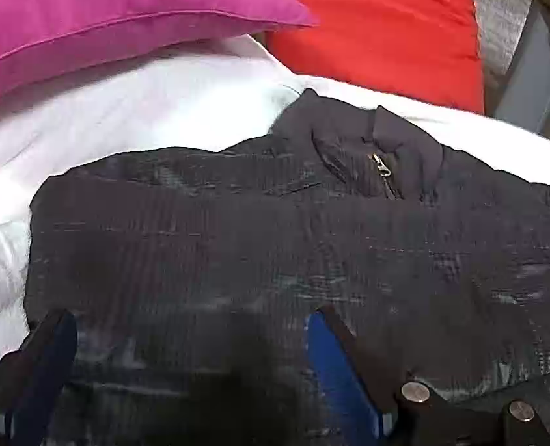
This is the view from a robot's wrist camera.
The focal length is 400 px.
Q: What's the depth of the spot at 423,90 in this frame? Tell me briefly.
A: 55.4 cm.
Q: The spot at 278,180 is less than 10 cm from camera, true? Answer yes or no.
A: No
Q: Can you estimate how far the spot at 278,180 is from the spot at 222,84? Answer in a sentence.
A: It's about 12.3 cm.
